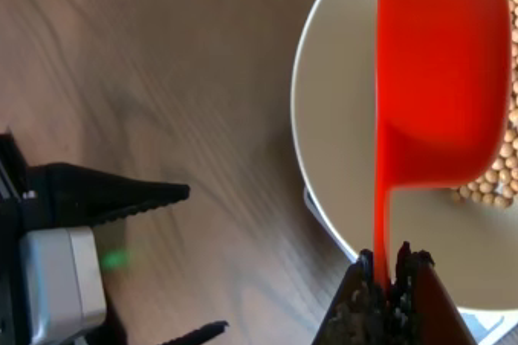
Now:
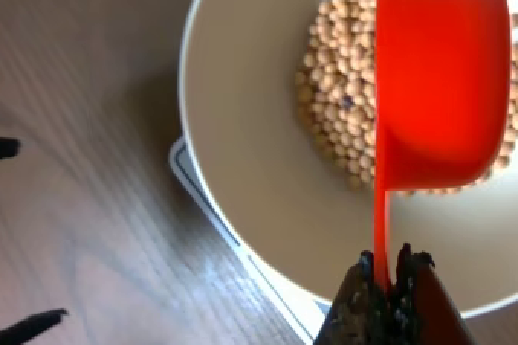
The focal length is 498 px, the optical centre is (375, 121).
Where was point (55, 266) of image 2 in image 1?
[225, 297]
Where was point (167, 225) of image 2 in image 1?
[307, 256]
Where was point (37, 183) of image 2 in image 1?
[209, 228]
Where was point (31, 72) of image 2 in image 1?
[200, 137]
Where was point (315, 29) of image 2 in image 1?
hidden
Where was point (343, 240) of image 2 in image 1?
[443, 249]
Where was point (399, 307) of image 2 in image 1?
on the gripper
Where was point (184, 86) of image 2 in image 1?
[295, 122]
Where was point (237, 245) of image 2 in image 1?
hidden
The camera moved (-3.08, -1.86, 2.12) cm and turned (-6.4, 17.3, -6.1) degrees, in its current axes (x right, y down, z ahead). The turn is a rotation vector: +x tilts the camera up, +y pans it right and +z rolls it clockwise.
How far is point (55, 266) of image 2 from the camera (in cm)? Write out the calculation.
Same point in image 1: (225, 297)
Lens distortion: small
Without the rotation = (225, 297) rotated by (6.4, -17.3, 6.1) degrees = (29, 231)
Disparity in y = 231 - 266 = -35 px
Pixels from centre = 231 - 121 = 110 px
Depth = (focal length * move down - pixels from centre * move ahead) / disparity = (498 * (-1.86) - 110 * 2.12) / (-35) = (-926.28 - 233.2) / (-35) = -1159.48 / (-35) = 33.1 cm
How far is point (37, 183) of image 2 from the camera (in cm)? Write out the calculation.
Same point in image 1: (209, 228)
Lens distortion: small
Without the rotation = (209, 228) rotated by (6.4, -17.3, 6.1) degrees = (12, 154)
Disparity in y = 154 - 183 = -29 px
Pixels from centre = 154 - 121 = 33 px
Depth = (focal length * move down - pixels from centre * move ahead) / disparity = (498 * (-1.86) - 33 * 2.12) / (-29) = (-926.28 - 69.96) / (-29) = -996.24 / (-29) = 34.4 cm
